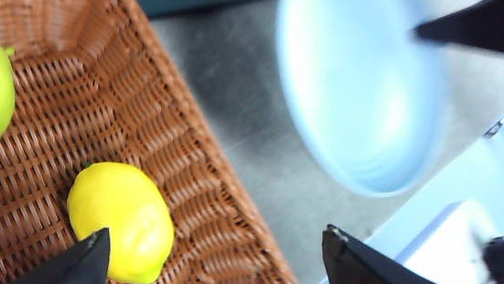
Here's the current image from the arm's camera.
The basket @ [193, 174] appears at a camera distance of 0.293 m.
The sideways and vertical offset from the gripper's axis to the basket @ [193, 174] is 0.018 m left and 0.043 m down.
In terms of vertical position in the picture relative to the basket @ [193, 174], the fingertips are further down.
